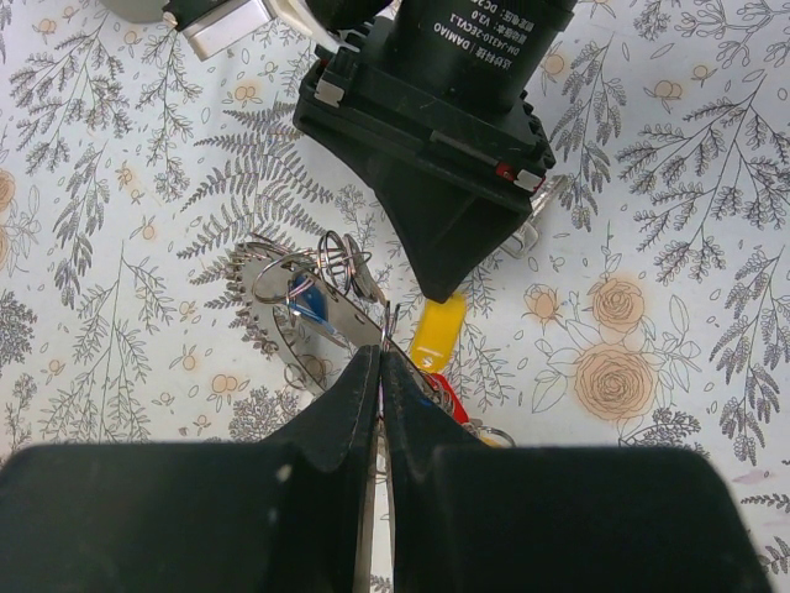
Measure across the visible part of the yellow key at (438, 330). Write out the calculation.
True size: about 2.2 cm
Endpoints: (418, 324), (457, 337)
Apparent size = sqrt((457 - 418)^2 + (337 - 324)^2) = 41 px
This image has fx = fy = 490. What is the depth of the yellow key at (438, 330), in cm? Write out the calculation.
Distance from the camera = focal length * true size / apparent size = 490 * 2.2 / 41 = 26.3 cm
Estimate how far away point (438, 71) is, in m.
0.166
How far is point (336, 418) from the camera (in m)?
0.090
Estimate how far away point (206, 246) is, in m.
0.300
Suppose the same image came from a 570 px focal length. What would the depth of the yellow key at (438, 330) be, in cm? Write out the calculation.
Distance from the camera = focal length * true size / apparent size = 570 * 2.2 / 41 = 30.6 cm
